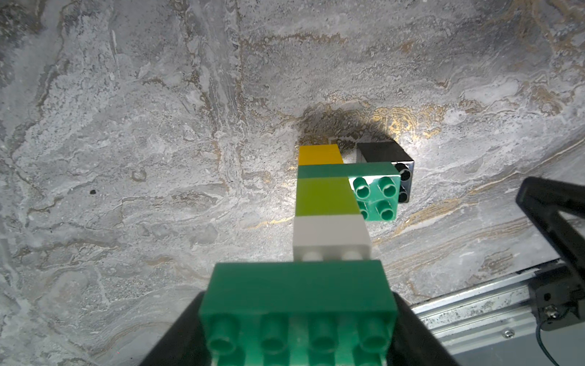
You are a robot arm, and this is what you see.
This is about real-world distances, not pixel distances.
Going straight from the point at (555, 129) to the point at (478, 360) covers 27.7 cm.
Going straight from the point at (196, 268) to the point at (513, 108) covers 31.8 cm.
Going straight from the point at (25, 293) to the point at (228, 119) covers 31.3 cm.
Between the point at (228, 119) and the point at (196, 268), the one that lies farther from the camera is the point at (196, 268).
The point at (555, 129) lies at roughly 18.7 cm from the camera.
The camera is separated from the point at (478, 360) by 30.9 cm.
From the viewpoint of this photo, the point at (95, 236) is 25.3 cm away.
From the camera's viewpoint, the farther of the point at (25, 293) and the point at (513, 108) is the point at (25, 293).
